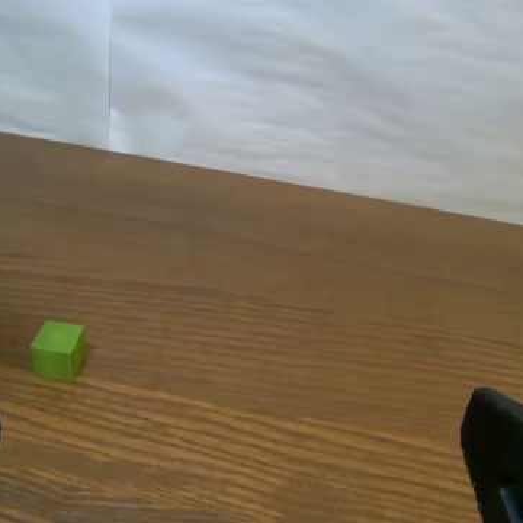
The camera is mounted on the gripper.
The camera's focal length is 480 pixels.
<question>gripper aperture needed for the green cube at column 57, row 346 (cm)? Round it.</question>
<answer>3 cm</answer>
<question>I want to know how far the green cube at column 57, row 346 is from the camera. [cm] Round it.</question>
<answer>31 cm</answer>
